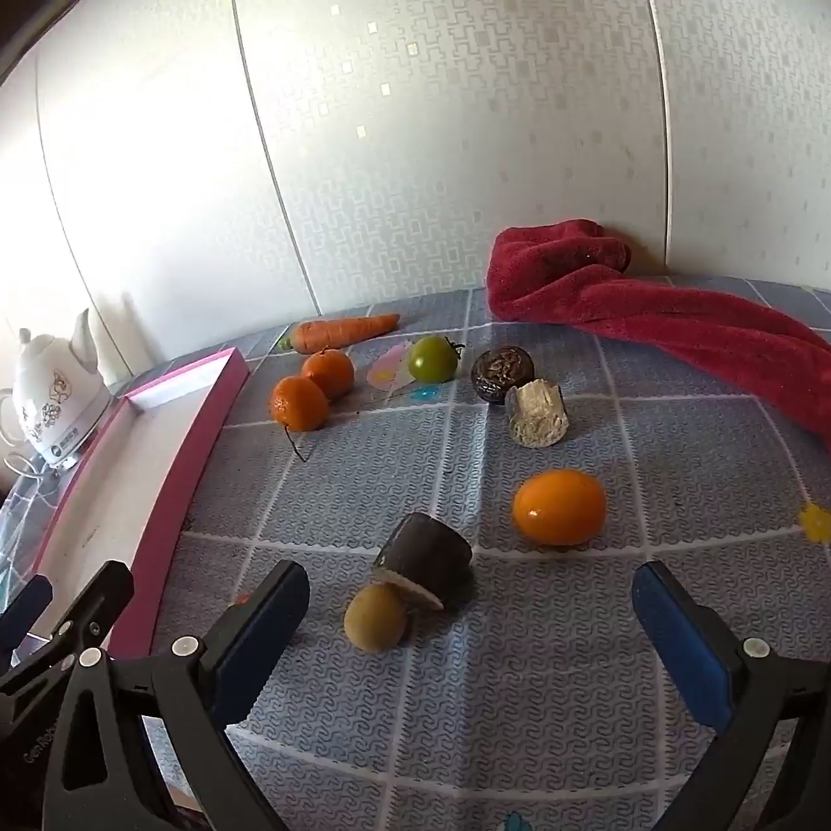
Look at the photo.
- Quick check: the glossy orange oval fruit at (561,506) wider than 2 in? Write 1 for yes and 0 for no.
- 0
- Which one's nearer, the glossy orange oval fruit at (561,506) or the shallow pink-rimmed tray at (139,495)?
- Pretty sure it's the glossy orange oval fruit.
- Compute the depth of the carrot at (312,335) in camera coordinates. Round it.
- It's roughly 13 in from the lens.
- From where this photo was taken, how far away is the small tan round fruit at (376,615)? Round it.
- Its depth is about 5 in.
